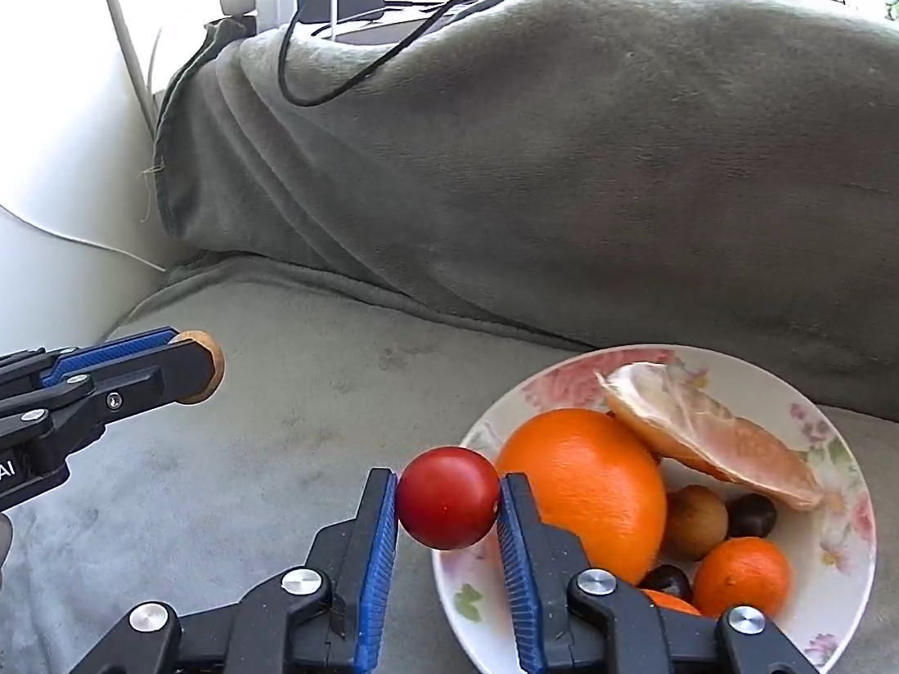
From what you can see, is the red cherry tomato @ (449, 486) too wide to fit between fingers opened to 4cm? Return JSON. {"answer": false}
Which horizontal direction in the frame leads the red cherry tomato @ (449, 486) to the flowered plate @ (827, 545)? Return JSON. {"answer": "right"}
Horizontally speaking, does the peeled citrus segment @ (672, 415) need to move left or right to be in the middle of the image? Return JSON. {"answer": "left"}
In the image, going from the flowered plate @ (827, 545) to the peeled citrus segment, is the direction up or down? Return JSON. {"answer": "up"}
